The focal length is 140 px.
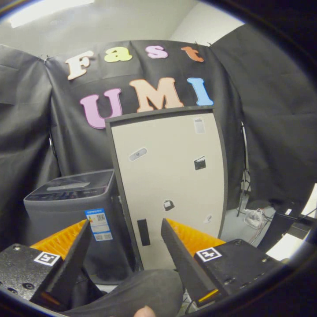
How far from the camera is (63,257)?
5.9cm

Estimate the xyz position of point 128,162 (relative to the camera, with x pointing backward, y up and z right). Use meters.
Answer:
(-0.401, -0.013, -0.082)

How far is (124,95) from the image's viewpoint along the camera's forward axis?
83.3 cm

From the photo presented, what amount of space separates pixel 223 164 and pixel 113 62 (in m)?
1.036

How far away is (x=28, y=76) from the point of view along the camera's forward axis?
521 millimetres

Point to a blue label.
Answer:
(98,223)

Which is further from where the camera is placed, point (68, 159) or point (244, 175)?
point (244, 175)

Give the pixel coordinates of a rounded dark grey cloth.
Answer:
(145,288)

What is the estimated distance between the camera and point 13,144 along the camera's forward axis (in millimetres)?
442

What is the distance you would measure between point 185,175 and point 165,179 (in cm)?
6.4

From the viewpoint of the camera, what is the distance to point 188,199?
44.0cm

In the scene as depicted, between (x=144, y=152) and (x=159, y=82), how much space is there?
724 millimetres

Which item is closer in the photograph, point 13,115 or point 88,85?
point 13,115

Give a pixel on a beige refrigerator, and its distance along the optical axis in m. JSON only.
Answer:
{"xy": [170, 176], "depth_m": 0.423}

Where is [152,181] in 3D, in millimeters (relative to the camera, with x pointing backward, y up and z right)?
(-416, -77, -15)

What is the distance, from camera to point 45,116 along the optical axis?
707mm

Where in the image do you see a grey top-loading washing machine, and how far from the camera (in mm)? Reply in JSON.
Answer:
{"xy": [71, 211], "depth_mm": 328}

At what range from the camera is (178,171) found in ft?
1.396

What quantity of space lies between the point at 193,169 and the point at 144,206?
7.83 inches

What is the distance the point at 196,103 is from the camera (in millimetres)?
905

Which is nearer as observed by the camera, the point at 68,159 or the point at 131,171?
the point at 131,171
